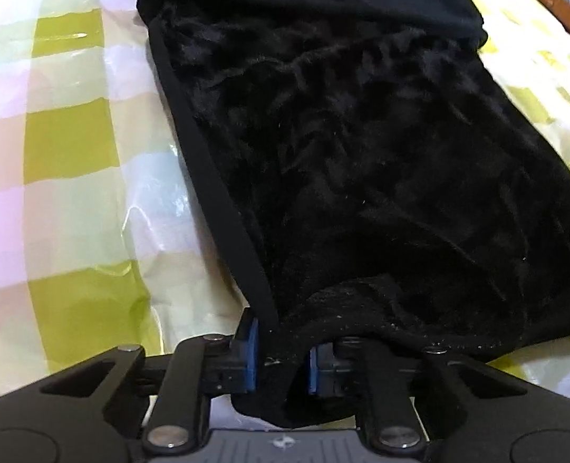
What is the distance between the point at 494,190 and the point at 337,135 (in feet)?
0.397

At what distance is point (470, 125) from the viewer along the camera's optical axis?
283 millimetres

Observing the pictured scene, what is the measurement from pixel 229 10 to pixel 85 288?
0.242m

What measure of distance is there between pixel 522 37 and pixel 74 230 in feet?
2.152

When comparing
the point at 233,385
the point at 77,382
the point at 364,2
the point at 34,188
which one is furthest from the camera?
the point at 364,2

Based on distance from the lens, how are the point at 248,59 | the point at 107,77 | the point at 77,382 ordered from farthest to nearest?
the point at 248,59 → the point at 107,77 → the point at 77,382

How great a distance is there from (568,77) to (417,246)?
1.774ft

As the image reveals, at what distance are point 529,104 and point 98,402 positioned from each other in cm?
46.2

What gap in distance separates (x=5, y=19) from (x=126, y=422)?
324mm

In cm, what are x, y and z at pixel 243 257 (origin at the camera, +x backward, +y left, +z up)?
(-17.3, 1.8, -1.1)

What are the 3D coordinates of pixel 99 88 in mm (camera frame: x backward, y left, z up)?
(-215, 116, 89)

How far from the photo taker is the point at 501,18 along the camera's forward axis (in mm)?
496

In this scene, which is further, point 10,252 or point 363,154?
point 363,154

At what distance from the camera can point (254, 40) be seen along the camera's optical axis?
26.8 cm

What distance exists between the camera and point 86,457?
1.92 inches

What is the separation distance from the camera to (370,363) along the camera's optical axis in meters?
0.087

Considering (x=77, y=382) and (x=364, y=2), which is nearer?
(x=77, y=382)

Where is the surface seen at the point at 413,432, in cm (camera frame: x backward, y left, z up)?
(-6.0, -2.2, -3.5)

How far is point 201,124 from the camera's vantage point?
208mm

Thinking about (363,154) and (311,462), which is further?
(363,154)

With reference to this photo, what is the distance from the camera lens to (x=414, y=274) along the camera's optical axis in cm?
18.5

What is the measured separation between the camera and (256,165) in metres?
0.204

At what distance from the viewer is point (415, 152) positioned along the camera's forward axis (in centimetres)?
25.3
